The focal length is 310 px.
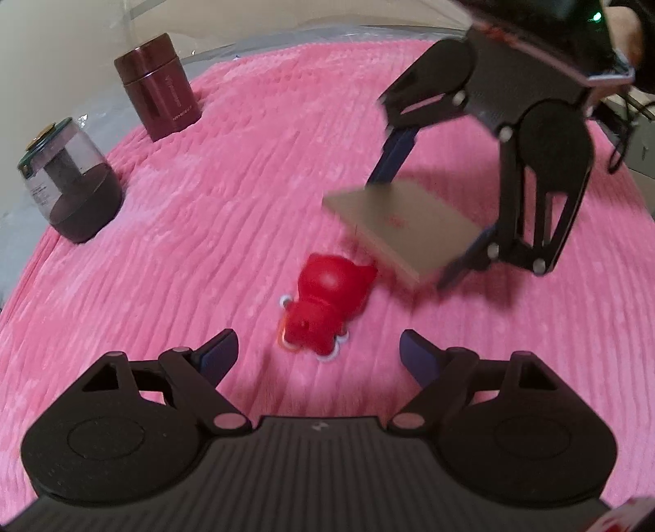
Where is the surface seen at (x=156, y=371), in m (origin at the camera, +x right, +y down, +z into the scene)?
(-0.052, 0.036, 0.082)

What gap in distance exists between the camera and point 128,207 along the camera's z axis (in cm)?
33.8

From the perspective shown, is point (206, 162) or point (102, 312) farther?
point (206, 162)

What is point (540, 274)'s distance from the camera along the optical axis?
0.124 m

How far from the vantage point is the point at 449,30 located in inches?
25.88

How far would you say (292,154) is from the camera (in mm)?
330

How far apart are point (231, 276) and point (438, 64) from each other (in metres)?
0.217

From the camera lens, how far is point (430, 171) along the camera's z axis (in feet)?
0.915

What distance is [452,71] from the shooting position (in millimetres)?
152

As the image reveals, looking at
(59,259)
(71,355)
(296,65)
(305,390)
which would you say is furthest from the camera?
(296,65)

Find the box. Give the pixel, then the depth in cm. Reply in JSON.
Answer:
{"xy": [403, 229], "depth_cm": 17.6}

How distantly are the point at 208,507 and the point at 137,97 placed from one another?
0.573m

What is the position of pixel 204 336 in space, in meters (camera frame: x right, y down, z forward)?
(-0.086, 0.057, 0.208)

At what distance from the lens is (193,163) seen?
1.186 feet

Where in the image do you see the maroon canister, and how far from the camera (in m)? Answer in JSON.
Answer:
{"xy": [158, 85], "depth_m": 0.403}

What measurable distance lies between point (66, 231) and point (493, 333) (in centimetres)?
48.8

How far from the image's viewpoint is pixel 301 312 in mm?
177

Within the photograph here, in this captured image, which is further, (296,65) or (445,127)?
(296,65)

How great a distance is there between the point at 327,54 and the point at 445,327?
2.025 feet

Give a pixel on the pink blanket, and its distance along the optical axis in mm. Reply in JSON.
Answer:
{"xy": [204, 229], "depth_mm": 276}
